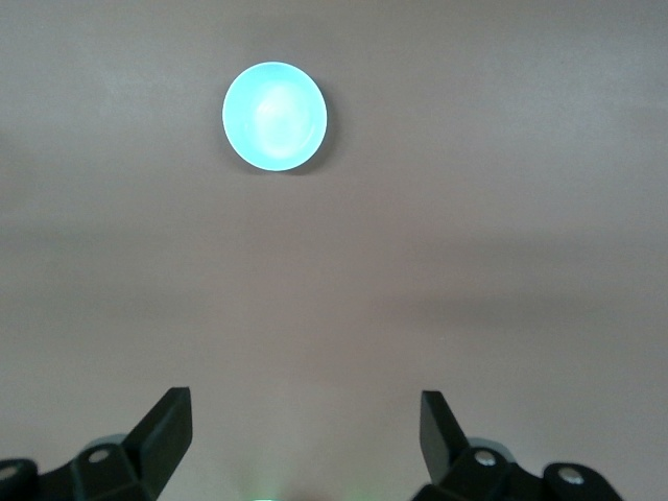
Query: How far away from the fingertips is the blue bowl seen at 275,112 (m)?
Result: 0.401
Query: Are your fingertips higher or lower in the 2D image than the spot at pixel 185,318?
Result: lower
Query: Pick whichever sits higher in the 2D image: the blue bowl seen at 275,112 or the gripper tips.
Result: the blue bowl seen at 275,112
